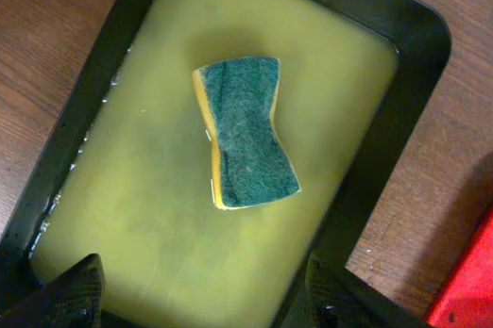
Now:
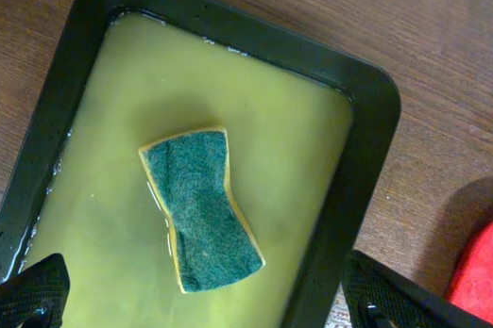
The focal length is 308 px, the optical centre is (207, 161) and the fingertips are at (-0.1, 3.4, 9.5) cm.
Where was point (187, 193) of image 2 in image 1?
[238, 110]
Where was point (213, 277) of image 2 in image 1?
[253, 193]
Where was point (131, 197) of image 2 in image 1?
[177, 118]
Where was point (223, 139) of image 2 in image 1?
[277, 64]
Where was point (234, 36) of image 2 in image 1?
out of view
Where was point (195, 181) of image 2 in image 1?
[247, 100]
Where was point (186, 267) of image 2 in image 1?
[227, 182]
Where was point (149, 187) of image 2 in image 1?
[200, 105]
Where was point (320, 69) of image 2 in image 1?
[374, 14]
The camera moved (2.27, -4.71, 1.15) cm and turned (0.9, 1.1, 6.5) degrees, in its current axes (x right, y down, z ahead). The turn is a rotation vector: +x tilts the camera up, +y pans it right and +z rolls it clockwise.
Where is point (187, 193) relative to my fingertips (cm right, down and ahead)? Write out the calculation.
Same point in image 1: (238, 110)
Lens distortion: small
Without the rotation = (238, 110) rotated by (-0.9, -1.1, -6.5) degrees = (226, 112)
Shift in y = 112 - 193 = -81 px
Pixels from centre = 112 - 161 = -49 px
Depth = (focal length * move down - pixels from centre * move ahead) / shift = (308 * (-4.71) - (-49) * 1.15) / (-81) = (-1450.68 - (-56.35)) / (-81) = -1394.33 / (-81) = 17.2 cm
Right of the camera = (x - centre x) * depth / focal length = (187 - 207) * 17.2 / 308 = -1.1 cm
Down from the camera = (y - centre y) * depth / focal length = (193 - 161) * 17.2 / 308 = 1.8 cm
From the fingertips = (right, down, depth) - fingertips = (-1.1, 1.8, 17.2) - (-0.1, 3.4, 9.5) = (-1.0, -1.6, 7.7) cm
If I closed now, would that point be between the fingertips? no
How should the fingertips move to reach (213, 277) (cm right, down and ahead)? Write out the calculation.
Same point in image 1: (253, 193)
Lens distortion: small
Without the rotation = (253, 193) rotated by (-0.9, -1.1, -6.5) degrees = (251, 193)
Shift in y = 193 - 277 = -84 px
Pixels from centre = 193 - 161 = 32 px
Depth = (focal length * move down - pixels from centre * move ahead) / shift = (308 * (-4.71) - 32 * 1.15) / (-84) = (-1450.68 - 36.8) / (-84) = -1487.48 / (-84) = 17.7 cm
Right of the camera = (x - centre x) * depth / focal length = (213 - 207) * 17.7 / 308 = 0.3 cm
Down from the camera = (y - centre y) * depth / focal length = (277 - 161) * 17.7 / 308 = 6.7 cm
From the fingertips = (right, down, depth) - fingertips = (0.3, 6.7, 17.7) - (-0.1, 3.4, 9.5) = (0.4, 3.3, 8.2) cm
If I closed now, would that point be between the fingertips? no
